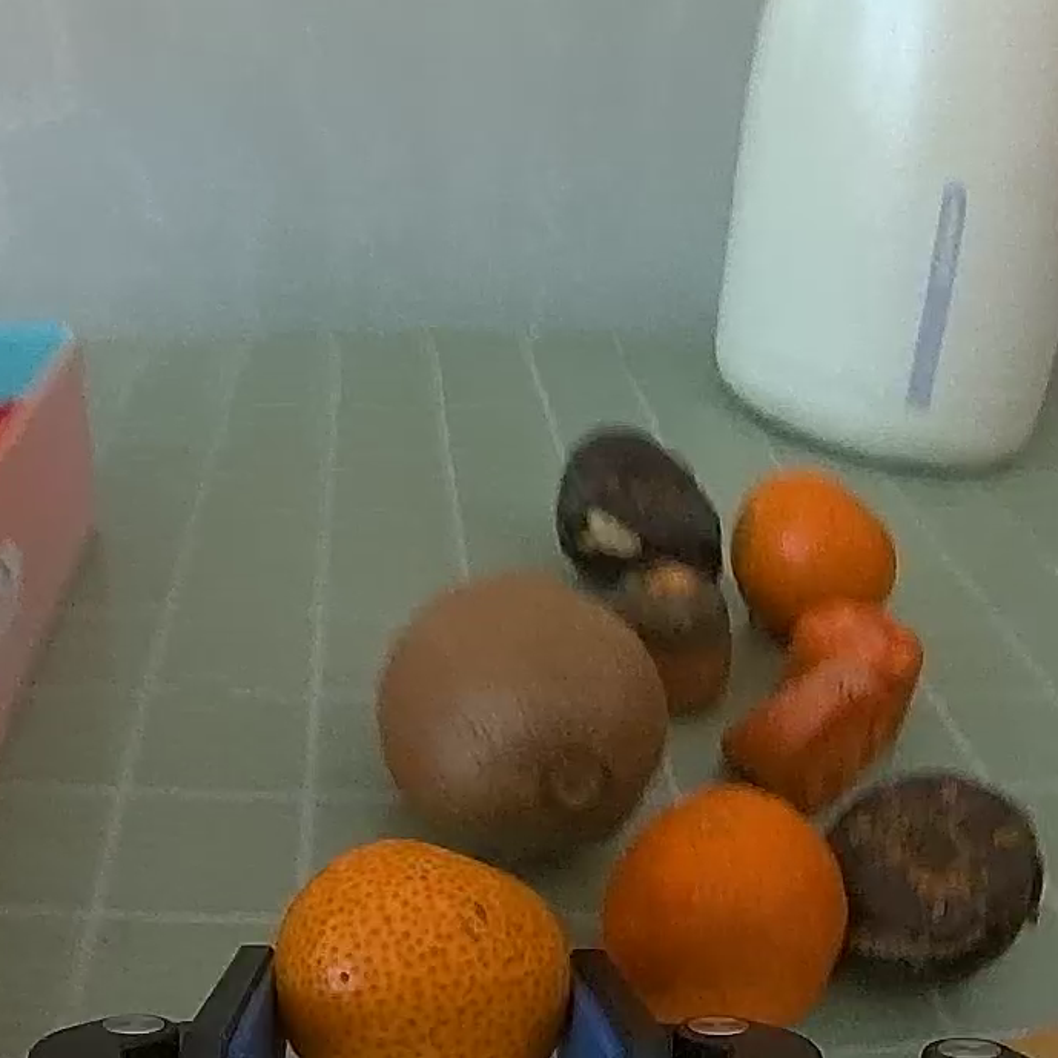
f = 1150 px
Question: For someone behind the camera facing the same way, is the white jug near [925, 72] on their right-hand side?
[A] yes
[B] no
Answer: A

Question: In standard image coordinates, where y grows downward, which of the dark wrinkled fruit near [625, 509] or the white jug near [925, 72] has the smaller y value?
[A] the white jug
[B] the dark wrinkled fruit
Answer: A

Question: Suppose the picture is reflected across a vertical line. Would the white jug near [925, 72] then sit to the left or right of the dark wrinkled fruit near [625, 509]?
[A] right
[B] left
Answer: B

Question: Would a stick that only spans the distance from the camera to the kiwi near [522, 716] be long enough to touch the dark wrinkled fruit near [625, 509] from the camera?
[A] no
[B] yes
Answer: A

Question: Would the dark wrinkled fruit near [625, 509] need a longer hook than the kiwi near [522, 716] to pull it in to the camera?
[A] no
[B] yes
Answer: B

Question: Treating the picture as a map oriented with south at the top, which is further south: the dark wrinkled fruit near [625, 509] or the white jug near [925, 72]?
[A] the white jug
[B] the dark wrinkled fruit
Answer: A

